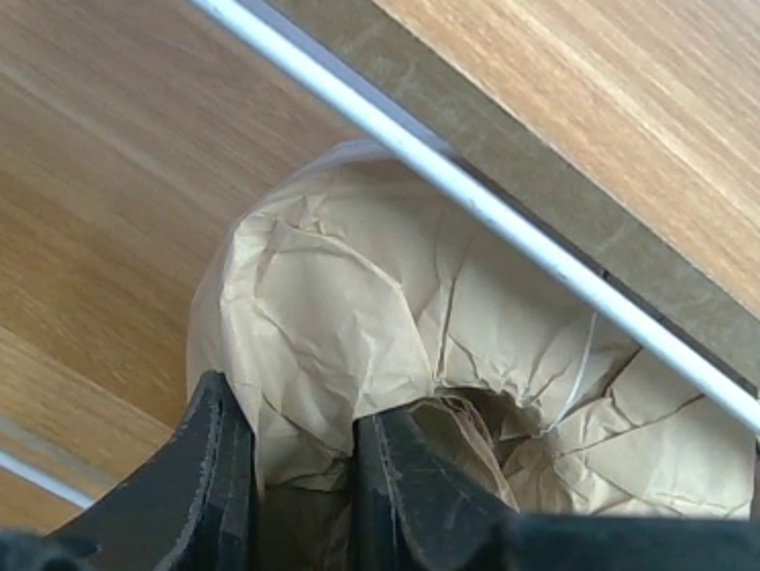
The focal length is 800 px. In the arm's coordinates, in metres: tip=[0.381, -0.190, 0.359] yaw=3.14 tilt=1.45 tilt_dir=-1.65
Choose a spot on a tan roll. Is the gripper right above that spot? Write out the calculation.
Tan roll: at (445, 343)
Going straight down, the gripper lands at: (305, 404)
Gap right in the image ≈ 0.001 m
Gap up in the image ≈ -0.004 m
Image right, in the arm's axes = (cos(yaw), sin(yaw)) = (cos(3.14), sin(3.14)) = (-1.000, 0.002)
Image up, in the arm's axes = (-sin(yaw), cos(yaw)) = (-0.002, -1.000)
Move = gap right * image right + gap up * image up = 0.001 * (-1.000, 0.002) + (-0.004) * (-0.002, -1.000) = (-0.001, 0.004) m
Target = tip + move = (0.381, -0.190) + (-0.001, 0.004) = (0.380, -0.186) m
Length of the move = sqrt((-0.001)^2 + 0.004^2) = 0.004 m
Lined up (within 0.02 m)? 0.004 < 0.02, so yes
